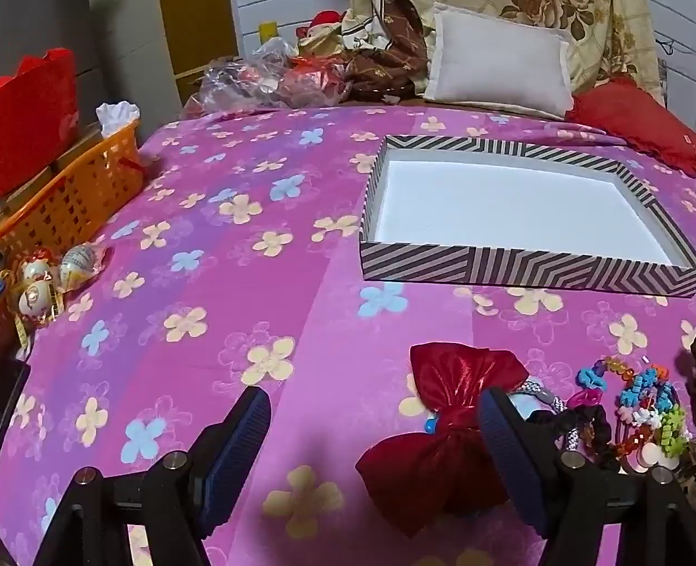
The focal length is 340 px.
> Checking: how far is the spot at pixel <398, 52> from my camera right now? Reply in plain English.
75.2 cm or so.
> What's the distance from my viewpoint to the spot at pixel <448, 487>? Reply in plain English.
12.6 cm, roughly.
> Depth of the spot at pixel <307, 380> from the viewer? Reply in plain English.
20.6 cm or so.
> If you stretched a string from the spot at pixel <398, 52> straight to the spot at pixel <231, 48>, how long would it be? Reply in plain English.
67.8 cm
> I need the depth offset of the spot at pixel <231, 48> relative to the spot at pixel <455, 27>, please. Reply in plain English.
26.2 cm more distance.
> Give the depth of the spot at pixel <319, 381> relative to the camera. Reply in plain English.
It's about 20.4 cm away.
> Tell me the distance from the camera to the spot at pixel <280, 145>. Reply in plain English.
It's 51.4 cm away.
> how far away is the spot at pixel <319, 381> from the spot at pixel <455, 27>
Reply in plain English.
Approximately 101.2 cm.
